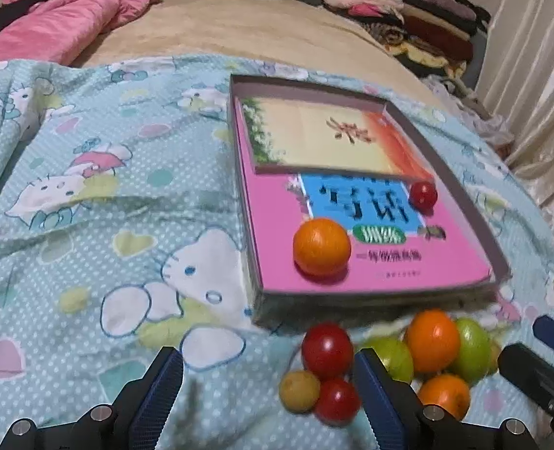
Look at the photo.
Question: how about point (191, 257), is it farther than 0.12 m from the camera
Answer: yes

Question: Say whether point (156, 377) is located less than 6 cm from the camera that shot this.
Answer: no

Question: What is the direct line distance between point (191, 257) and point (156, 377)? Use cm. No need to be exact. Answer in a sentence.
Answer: The vector from point (191, 257) to point (156, 377) has a length of 11 cm.

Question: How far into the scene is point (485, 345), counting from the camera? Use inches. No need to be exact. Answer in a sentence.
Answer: The depth of point (485, 345) is 7 in.

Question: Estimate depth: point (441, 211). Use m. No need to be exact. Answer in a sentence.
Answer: From where the picture was taken, point (441, 211) is about 0.28 m away.

